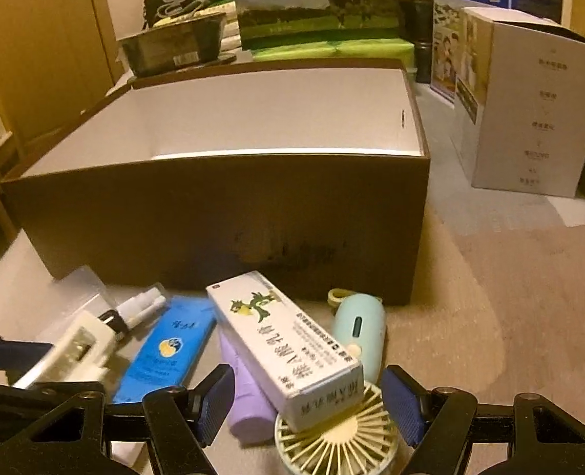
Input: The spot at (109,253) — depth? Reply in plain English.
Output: I'd say 28.8 centimetres.
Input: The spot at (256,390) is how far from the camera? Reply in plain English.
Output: Close to 19.6 centimetres.
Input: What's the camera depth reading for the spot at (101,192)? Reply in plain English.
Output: I'd estimate 24.6 centimetres.
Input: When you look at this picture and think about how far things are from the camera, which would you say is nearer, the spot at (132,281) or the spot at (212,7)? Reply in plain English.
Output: The spot at (132,281).
